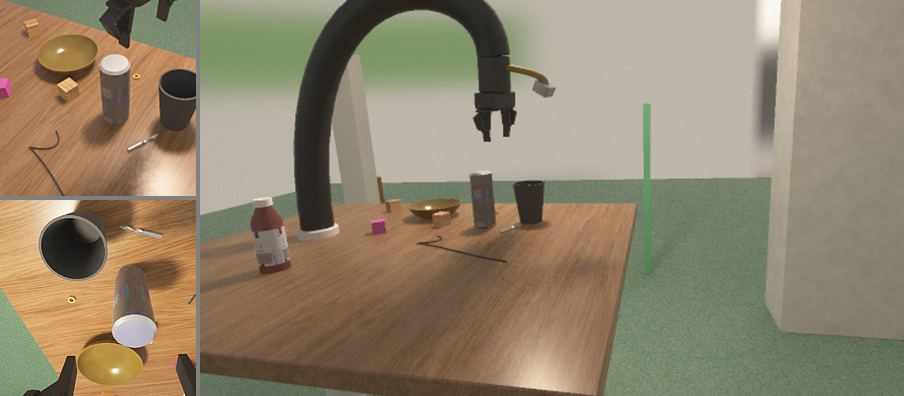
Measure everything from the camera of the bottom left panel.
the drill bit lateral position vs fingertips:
right 39 mm
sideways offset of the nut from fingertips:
left 85 mm
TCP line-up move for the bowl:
left 10 mm and down 256 mm
